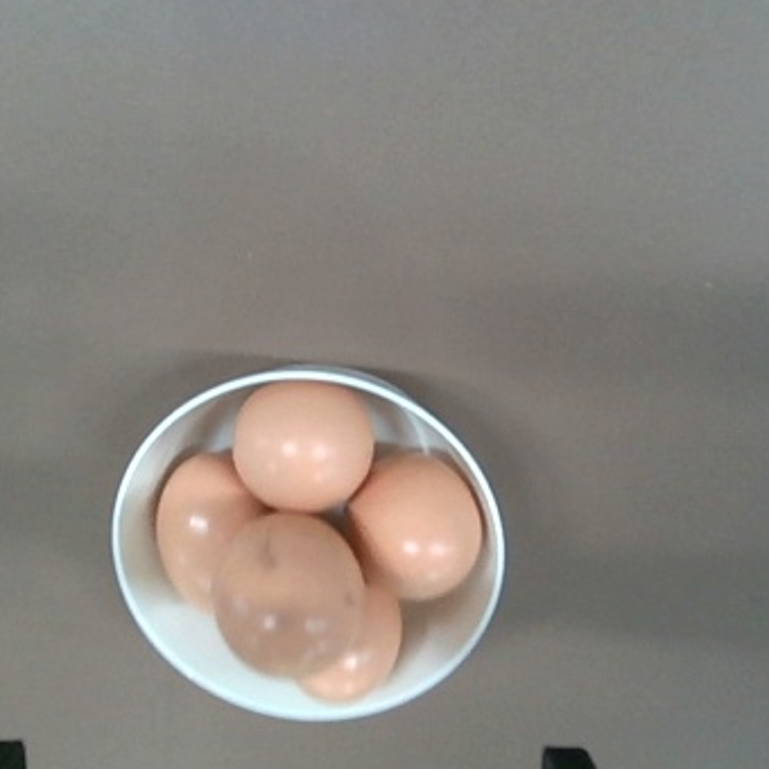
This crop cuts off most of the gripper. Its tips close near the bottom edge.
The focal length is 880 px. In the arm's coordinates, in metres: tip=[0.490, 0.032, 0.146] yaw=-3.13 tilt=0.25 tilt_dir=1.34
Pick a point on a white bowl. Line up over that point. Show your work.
White bowl: pixel (442, 629)
Spot straight below the gripper: (326, 551)
Offset right in the picture: about 0.035 m
Offset up in the picture: about -0.040 m
Picture right, in the arm's axes = (cos(yaw), sin(yaw)) = (cos(-3.13), sin(-3.13)) = (-1.000, -0.012)
Picture up, in the arm's axes = (-sin(yaw), cos(yaw)) = (0.012, -1.000)
Move = offset right * picture right + offset up * picture up = 0.035 * (-1.000, -0.012) + (-0.040) * (0.012, -1.000) = (-0.035, 0.040) m
Target = tip + move = (0.490, 0.032) + (-0.035, 0.040) = (0.455, 0.072) m
Distance to move = sqrt((-0.035)^2 + 0.040^2) = 0.053 m
Lined up to begin with (within 0.02 m)? 0.053 >= 0.02, so no
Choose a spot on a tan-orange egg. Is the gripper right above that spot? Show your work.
Tan-orange egg: pixel (417, 528)
Spot straight below the gripper: (326, 551)
Offset right in the picture: about 0.026 m
Offset up in the picture: about 0.002 m
Picture right, in the arm's axes = (cos(yaw), sin(yaw)) = (cos(-3.13), sin(-3.13)) = (-1.000, -0.012)
Picture up, in the arm's axes = (-sin(yaw), cos(yaw)) = (0.012, -1.000)
Move = offset right * picture right + offset up * picture up = 0.026 * (-1.000, -0.012) + 0.002 * (0.012, -1.000) = (-0.026, -0.002) m
Target = tip + move = (0.490, 0.032) + (-0.026, -0.002) = (0.464, 0.030) m
Distance to move = sqrt((-0.026)^2 + (-0.002)^2) = 0.026 m
Lined up (within 0.02 m)? 0.026 >= 0.02, so no
